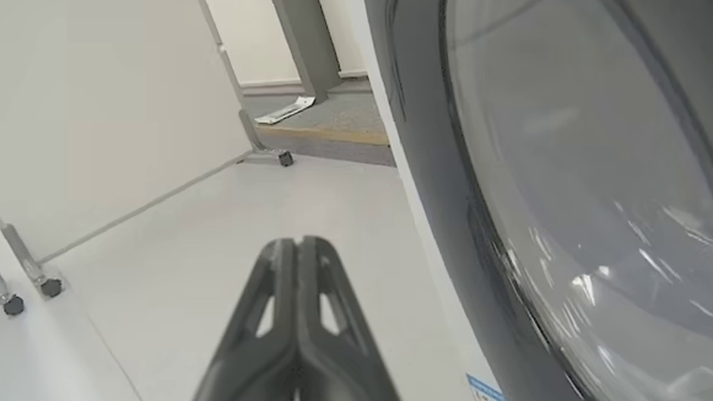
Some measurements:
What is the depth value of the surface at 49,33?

Approximately 166.0 cm.

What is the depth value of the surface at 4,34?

Approximately 157.8 cm.

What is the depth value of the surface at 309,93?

Approximately 230.3 cm.

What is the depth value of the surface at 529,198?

Approximately 51.5 cm.

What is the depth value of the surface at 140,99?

Approximately 187.8 cm.

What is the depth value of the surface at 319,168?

Approximately 214.3 cm.

